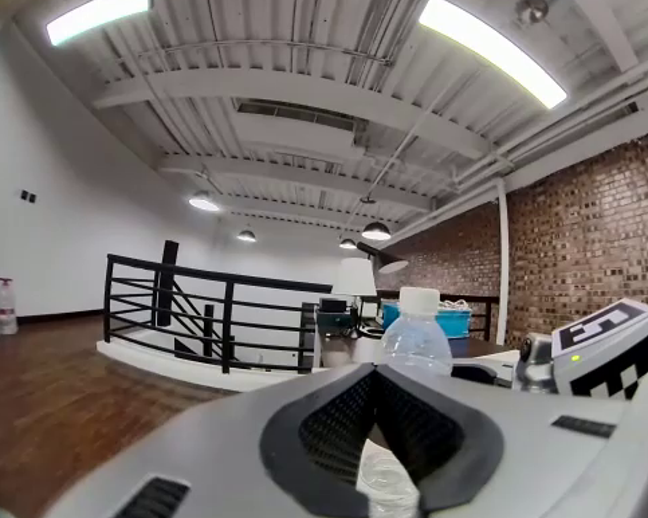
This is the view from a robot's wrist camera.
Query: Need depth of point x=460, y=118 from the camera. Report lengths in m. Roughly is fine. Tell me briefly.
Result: 1.7 meters, roughly.
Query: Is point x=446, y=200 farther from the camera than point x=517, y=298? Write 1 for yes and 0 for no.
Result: 1
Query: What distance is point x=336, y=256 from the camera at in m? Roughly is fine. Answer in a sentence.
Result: I'd say 5.5 meters.
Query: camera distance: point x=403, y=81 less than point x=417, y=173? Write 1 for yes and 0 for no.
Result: 1
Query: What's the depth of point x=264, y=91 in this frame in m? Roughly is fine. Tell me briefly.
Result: Close to 1.6 meters.
